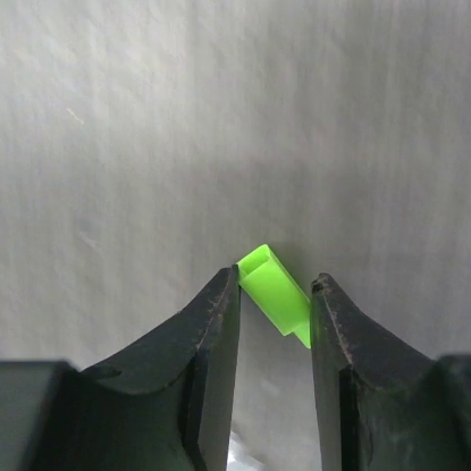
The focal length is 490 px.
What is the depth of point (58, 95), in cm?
13.7
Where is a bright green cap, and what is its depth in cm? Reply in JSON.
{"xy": [266, 282], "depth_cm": 14.7}
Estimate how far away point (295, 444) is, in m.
0.173
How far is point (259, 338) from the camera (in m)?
0.161
